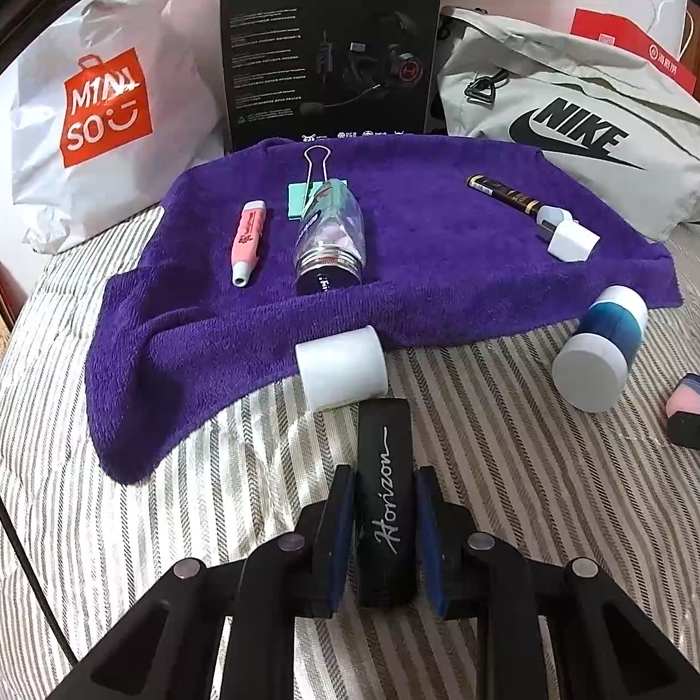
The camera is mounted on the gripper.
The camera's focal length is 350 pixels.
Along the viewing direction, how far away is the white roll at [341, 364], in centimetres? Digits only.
12.4

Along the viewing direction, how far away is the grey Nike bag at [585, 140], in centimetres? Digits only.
23.3

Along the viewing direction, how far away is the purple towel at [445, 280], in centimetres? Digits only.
13.7

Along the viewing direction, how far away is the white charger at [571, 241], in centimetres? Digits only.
19.1

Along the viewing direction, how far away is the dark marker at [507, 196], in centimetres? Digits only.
24.2

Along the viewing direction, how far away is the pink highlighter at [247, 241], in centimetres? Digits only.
18.1

